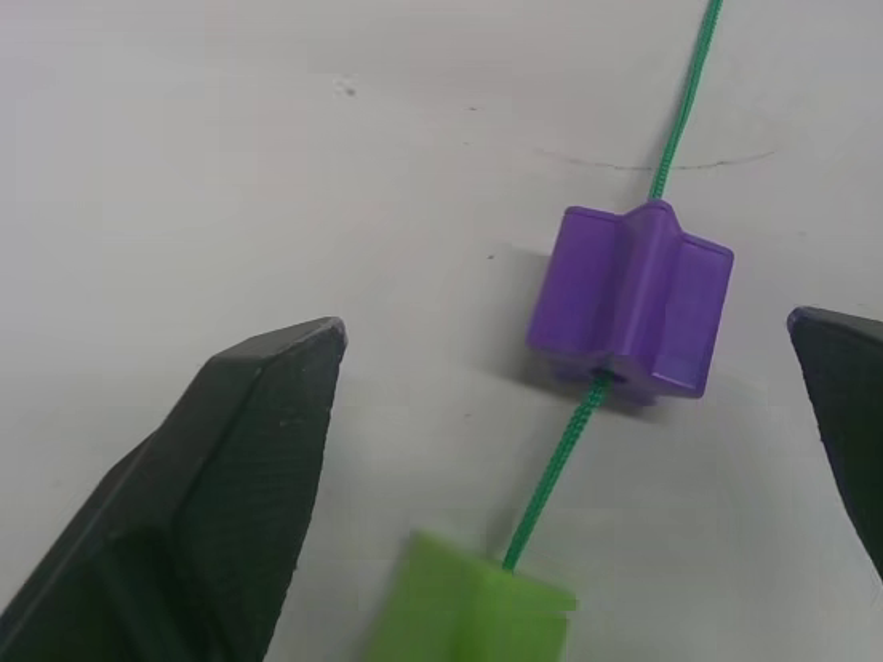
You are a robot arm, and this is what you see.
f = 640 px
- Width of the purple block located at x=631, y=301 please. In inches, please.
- 1.1 in
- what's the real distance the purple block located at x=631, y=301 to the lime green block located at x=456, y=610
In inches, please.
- 2.0 in
